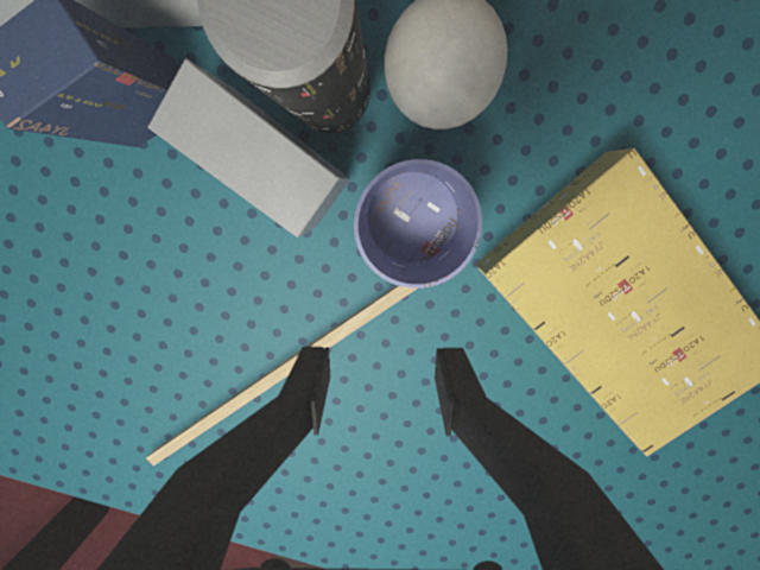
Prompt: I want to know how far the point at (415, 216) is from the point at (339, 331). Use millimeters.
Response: 103 millimeters

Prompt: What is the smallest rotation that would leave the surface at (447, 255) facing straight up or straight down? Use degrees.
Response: 86 deg

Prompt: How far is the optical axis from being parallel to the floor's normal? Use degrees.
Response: 15 deg

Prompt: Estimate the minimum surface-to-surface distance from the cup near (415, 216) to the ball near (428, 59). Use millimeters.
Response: 21 millimeters

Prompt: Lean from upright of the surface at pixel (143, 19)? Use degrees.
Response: 0 deg

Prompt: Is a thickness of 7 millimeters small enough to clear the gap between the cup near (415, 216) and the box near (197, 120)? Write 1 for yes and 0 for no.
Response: 1

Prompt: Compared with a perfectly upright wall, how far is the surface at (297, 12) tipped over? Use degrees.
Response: 90 deg

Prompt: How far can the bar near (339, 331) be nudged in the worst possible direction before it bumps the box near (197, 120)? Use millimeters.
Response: 70 millimeters

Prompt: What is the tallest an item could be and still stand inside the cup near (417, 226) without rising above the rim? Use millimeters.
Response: 51 millimeters

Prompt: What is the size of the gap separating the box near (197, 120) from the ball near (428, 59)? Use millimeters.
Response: 52 millimeters

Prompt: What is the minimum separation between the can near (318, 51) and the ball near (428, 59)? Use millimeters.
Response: 10 millimeters

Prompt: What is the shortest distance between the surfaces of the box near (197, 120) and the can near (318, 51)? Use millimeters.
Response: 11 millimeters

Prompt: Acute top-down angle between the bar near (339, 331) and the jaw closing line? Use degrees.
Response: 36 deg

